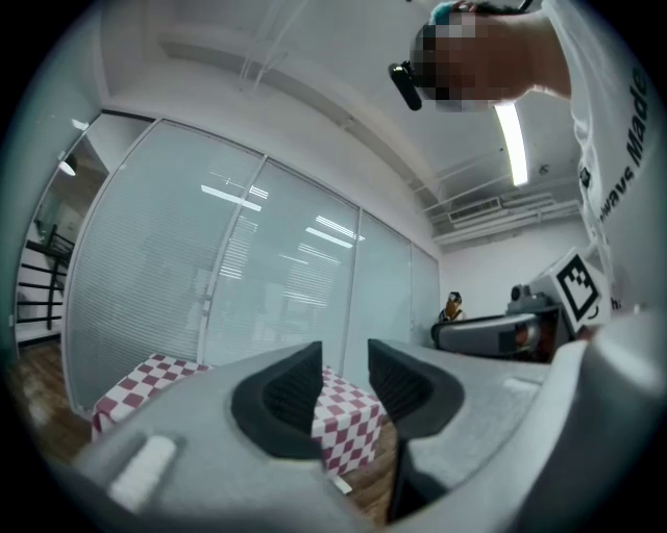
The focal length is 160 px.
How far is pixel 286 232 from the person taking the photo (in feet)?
3.961

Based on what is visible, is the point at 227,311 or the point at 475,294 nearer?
the point at 227,311

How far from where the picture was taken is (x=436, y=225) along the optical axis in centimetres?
325.0

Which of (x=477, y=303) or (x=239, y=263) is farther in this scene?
(x=477, y=303)

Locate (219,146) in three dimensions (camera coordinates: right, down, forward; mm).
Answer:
(-992, -972, 913)

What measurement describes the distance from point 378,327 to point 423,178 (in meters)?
2.477

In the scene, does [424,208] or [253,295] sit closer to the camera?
[253,295]

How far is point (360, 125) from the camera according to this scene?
1.849m

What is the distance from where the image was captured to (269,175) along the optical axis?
1.177 metres

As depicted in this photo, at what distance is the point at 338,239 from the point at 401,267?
3.558 feet

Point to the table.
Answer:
[344, 427]

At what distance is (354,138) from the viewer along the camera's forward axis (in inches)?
78.27

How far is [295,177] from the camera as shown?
1335 millimetres

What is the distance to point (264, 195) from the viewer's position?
1.129 m

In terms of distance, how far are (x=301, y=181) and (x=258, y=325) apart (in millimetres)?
1289

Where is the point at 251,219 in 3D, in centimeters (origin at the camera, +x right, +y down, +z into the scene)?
(-65.7, -33.6, 104.9)

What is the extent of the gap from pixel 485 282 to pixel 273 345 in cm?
350.8

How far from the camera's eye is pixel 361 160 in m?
1.958
